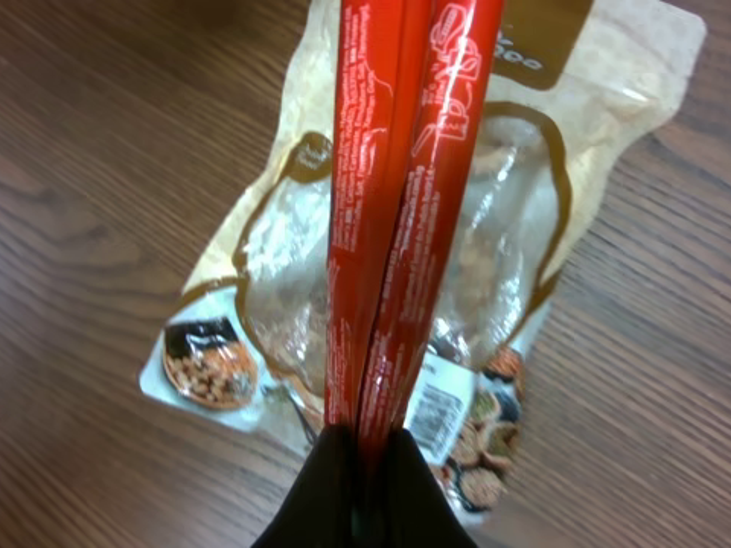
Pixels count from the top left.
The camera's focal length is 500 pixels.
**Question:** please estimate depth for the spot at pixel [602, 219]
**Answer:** 19.5 cm

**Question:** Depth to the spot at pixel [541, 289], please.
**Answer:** 19.3 cm

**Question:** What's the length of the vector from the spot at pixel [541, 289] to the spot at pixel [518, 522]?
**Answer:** 9.5 cm

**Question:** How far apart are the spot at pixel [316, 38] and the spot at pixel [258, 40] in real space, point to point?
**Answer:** 3.7 cm

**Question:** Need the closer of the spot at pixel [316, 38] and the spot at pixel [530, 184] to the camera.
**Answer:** The spot at pixel [530, 184]

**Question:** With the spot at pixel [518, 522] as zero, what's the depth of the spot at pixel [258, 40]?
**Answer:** 3.6 cm

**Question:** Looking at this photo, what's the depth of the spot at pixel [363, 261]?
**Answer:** 8.2 cm

